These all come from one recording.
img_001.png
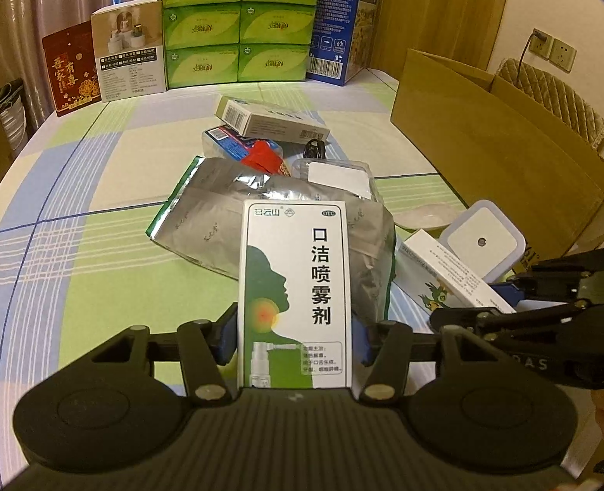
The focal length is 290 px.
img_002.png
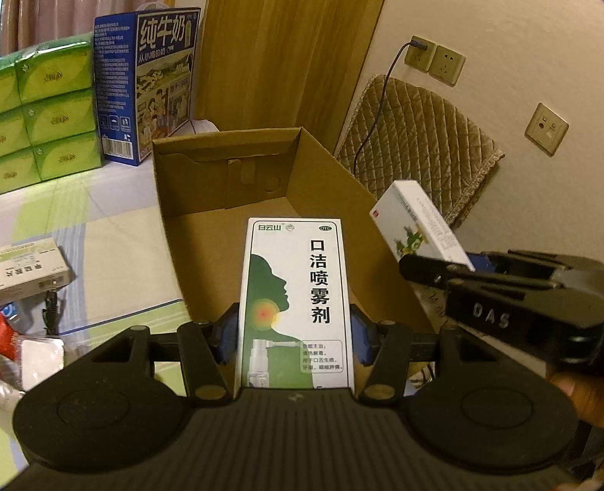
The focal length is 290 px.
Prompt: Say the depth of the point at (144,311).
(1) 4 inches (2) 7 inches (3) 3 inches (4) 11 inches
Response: 4

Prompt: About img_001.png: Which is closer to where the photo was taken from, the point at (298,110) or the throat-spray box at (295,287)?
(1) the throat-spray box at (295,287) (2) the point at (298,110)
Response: 1

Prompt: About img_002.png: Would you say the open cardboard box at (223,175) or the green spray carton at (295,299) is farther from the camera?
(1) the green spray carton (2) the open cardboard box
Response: 2

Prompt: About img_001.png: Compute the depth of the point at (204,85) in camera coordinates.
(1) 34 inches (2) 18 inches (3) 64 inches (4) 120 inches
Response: 2

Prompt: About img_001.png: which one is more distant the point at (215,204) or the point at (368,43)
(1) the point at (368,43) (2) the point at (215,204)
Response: 1

